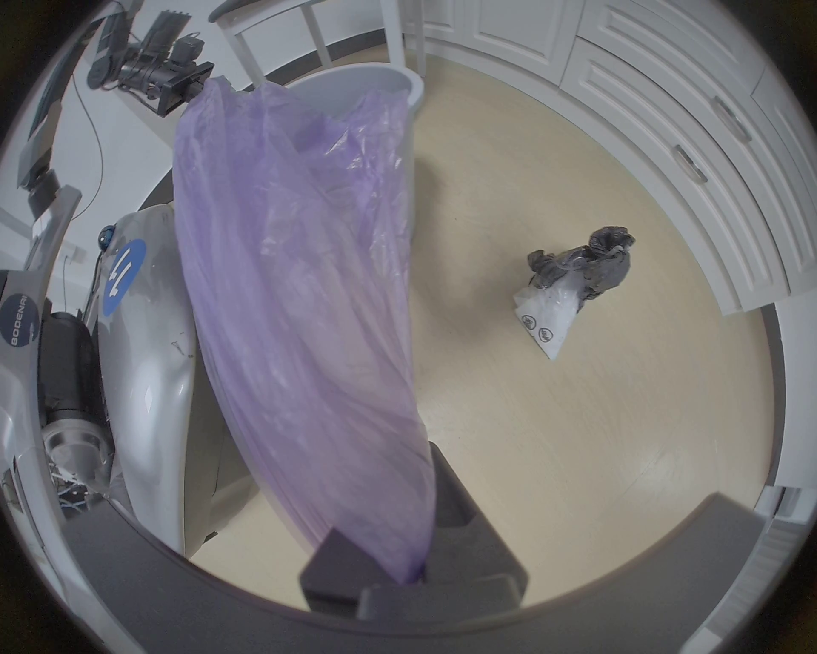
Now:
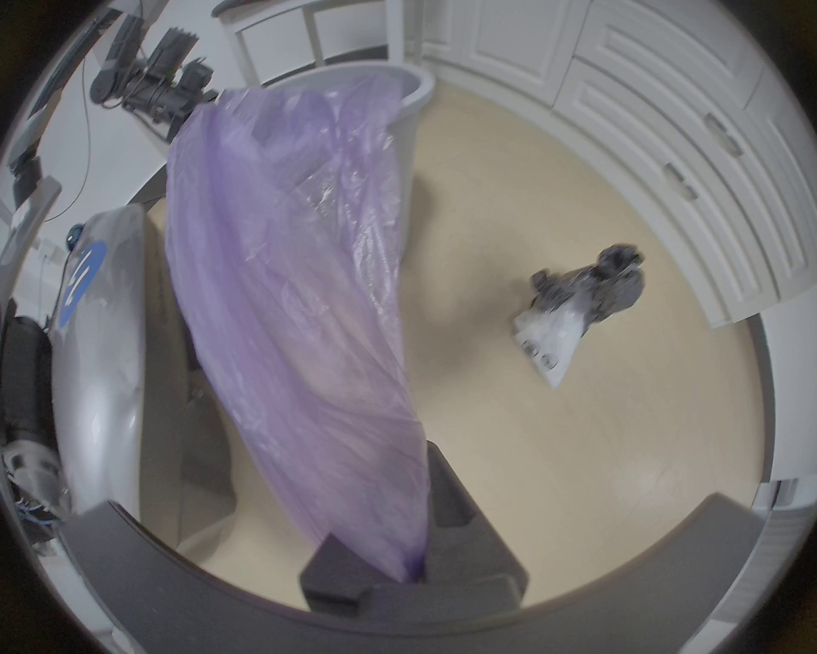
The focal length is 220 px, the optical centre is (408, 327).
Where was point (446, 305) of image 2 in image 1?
[451, 283]
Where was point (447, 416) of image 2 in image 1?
[451, 383]
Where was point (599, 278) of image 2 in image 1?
[590, 258]
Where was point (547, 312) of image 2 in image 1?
[542, 289]
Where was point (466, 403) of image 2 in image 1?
[468, 371]
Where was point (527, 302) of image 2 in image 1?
[526, 279]
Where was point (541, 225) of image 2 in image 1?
[544, 205]
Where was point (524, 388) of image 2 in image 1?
[522, 360]
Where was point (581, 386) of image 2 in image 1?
[579, 360]
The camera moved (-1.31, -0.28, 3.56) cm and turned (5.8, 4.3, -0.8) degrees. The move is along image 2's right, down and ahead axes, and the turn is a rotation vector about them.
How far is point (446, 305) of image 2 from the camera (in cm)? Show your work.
Same point in image 1: (451, 283)
Lens distortion: small
With the camera's turn undone = (451, 283) rotated by (-5.8, -4.3, 0.8) degrees = (434, 307)
Disparity in x = 434 − 446 = -12 px
Pixels from centre = 434 − 408 = 26 px
Depth = (focal length × move right − pixels from centre × move ahead) / disparity = (220 × (-1.31) − 26 × 3.56) / (-12) = (-288.2 − 92.56) / (-12) = -380.76 / (-12) = 31.7 cm
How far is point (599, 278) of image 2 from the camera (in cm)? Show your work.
Same point in image 1: (590, 258)
Lens distortion: too large to triangulate
Depth ≈ 19.2 cm
